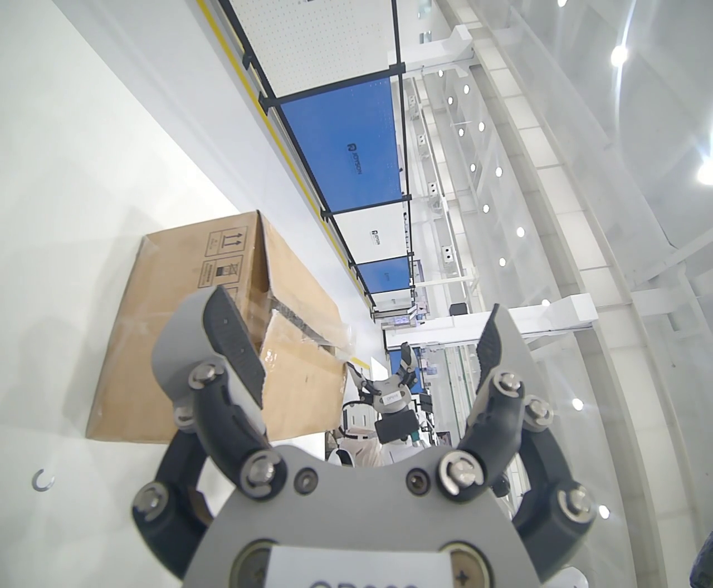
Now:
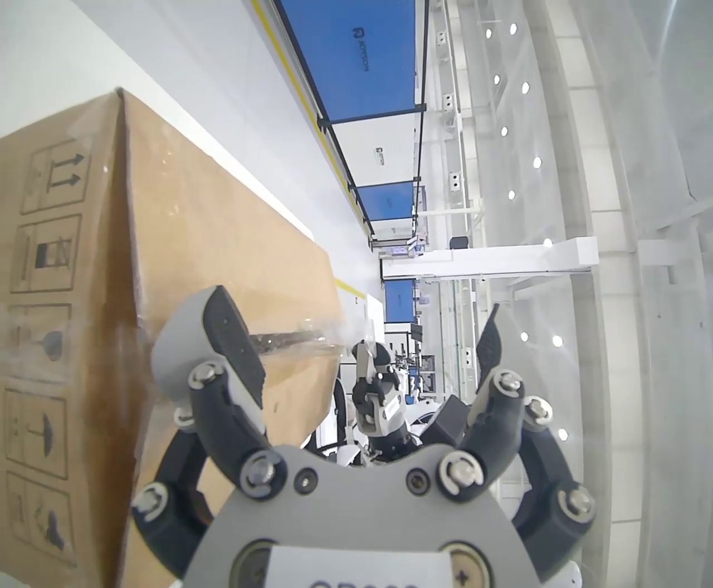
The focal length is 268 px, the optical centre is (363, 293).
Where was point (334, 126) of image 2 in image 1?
[335, 216]
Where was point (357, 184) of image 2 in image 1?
[357, 261]
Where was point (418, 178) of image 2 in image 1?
[411, 253]
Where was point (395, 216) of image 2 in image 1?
[393, 288]
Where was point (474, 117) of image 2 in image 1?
[457, 199]
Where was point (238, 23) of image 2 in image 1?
[259, 147]
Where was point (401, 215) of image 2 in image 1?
[399, 286]
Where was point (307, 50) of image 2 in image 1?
[312, 162]
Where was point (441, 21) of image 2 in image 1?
[420, 127]
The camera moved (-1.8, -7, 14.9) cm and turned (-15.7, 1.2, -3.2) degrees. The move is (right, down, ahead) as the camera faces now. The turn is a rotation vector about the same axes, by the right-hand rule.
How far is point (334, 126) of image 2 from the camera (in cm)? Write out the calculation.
Same point in image 1: (335, 216)
Lens distortion: small
Corrected for the turn = (335, 216) rotated by (15.7, -1.2, 3.2) degrees = (332, 125)
Parallax in x = 332 − 334 = -2 px, too small to triangulate
Estimated depth ≈ 284.8 cm
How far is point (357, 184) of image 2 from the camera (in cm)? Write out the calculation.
Same point in image 1: (357, 261)
Lens distortion: small
Corrected for the turn = (357, 261) rotated by (15.7, -1.2, 3.2) degrees = (355, 181)
Parallax in y = 181 − 184 = -3 px, too small to triangulate
Estimated depth ≈ 395.0 cm
